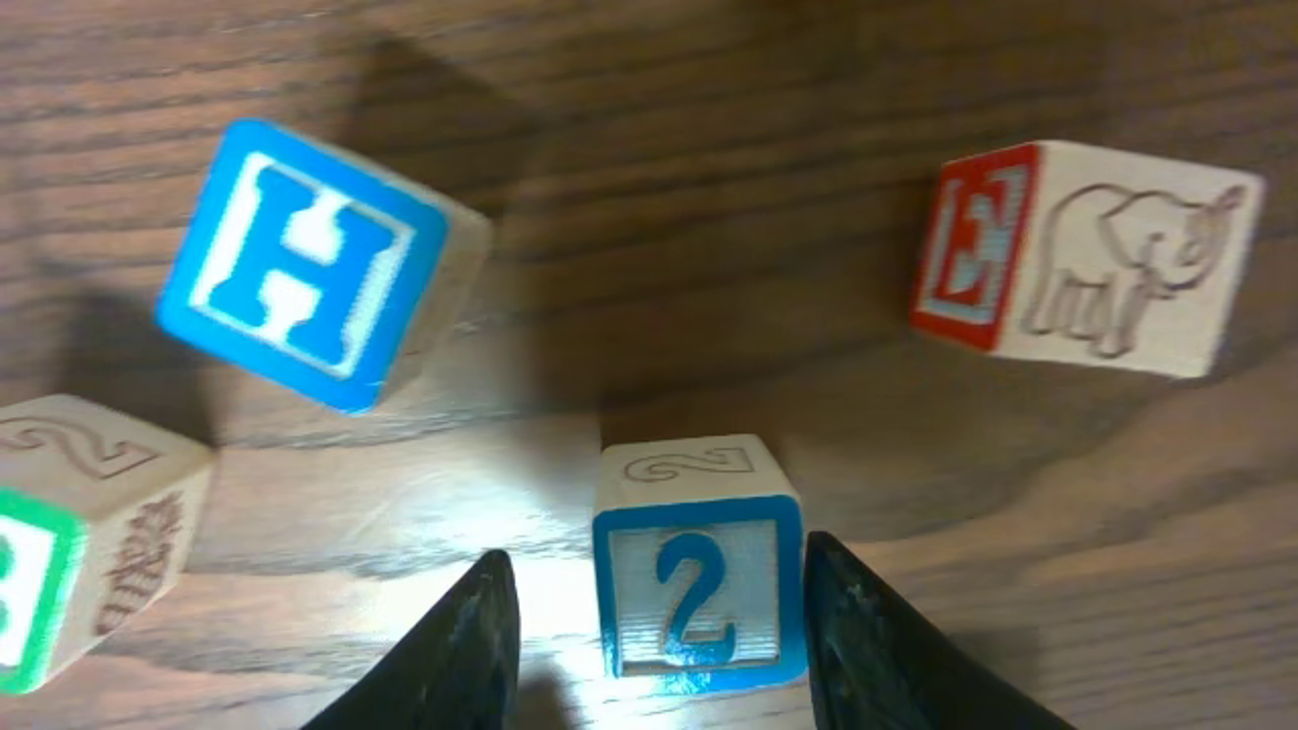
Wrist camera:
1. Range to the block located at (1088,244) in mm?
87 millimeters
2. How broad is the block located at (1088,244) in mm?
28 millimeters
